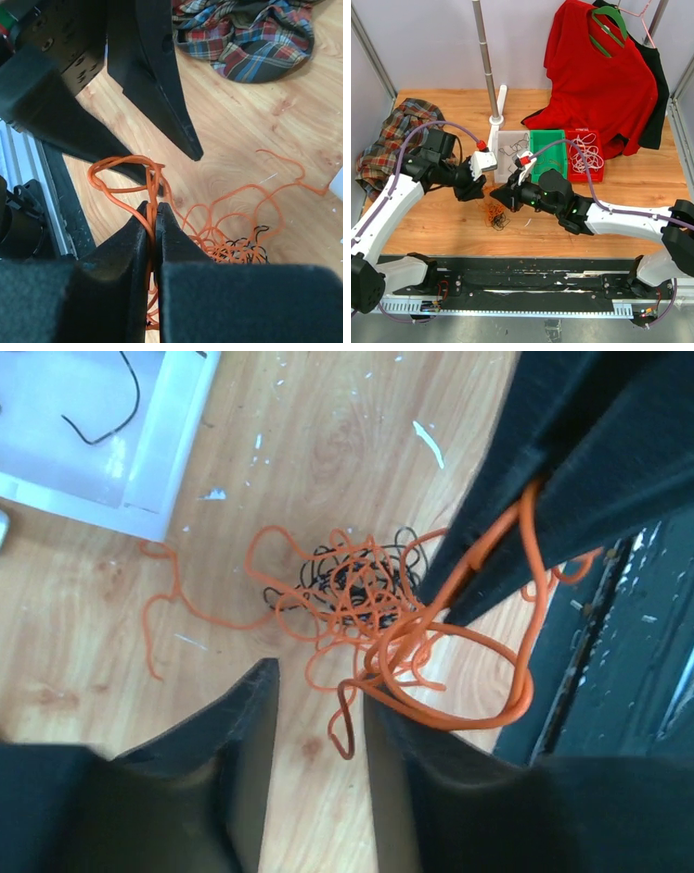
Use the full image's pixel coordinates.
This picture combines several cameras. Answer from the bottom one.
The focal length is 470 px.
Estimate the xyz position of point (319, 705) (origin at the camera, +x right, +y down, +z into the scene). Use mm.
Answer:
(-18, 61, 305)

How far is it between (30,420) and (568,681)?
38.3cm

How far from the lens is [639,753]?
1.057 ft

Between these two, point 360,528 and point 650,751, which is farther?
point 650,751

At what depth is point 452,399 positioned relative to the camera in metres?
0.296

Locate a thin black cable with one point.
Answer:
[343,575]

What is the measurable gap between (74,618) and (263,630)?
0.395ft

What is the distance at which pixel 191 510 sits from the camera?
11.38 inches

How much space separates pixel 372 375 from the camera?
29.1cm

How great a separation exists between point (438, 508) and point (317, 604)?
0.323ft

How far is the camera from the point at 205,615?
29.5cm

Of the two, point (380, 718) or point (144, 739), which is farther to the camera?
point (144, 739)

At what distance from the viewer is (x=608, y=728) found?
0.321m

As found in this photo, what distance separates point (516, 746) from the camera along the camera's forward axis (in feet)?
1.070

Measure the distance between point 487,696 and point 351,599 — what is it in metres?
0.112

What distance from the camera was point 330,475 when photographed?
0.294 m

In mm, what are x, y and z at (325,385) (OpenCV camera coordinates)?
(-14, -140, 290)

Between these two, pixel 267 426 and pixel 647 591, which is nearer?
pixel 267 426
